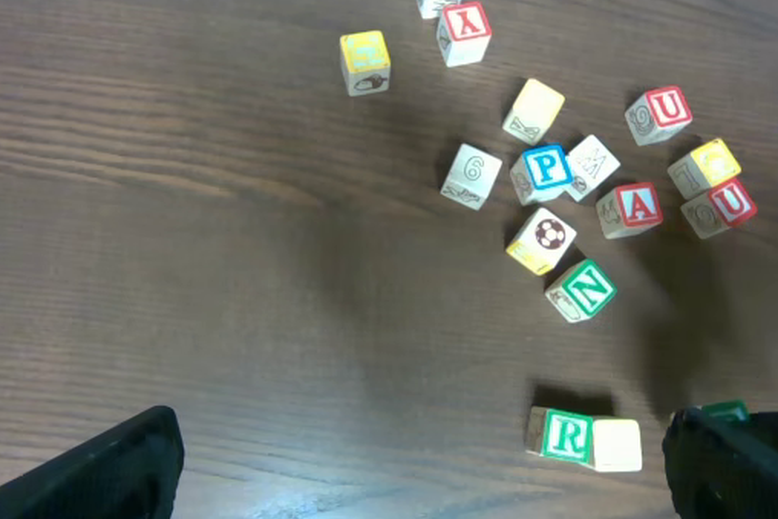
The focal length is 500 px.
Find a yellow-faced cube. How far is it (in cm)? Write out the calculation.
Location: (365, 60)
Edge pixels: (341, 67), (389, 59)
Apparent span = √((389 - 341)² + (67 - 59)²) = 49 px
Actual span ≈ 3.4 cm
Depth = focal length · actual span / apparent span = 500 · 3.4 / 49 = 34.7 cm
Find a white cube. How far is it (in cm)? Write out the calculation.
Location: (473, 170)
Edge pixels: (460, 203), (483, 151)
Apparent span = √((483 - 460)² + (203 - 151)²) = 57 px
Actual span ≈ 3.8 cm
Depth = focal length · actual span / apparent span = 500 · 3.8 / 57 = 33.3 cm
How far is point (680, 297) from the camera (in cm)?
36.2
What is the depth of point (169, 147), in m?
0.341
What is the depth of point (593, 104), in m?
0.390
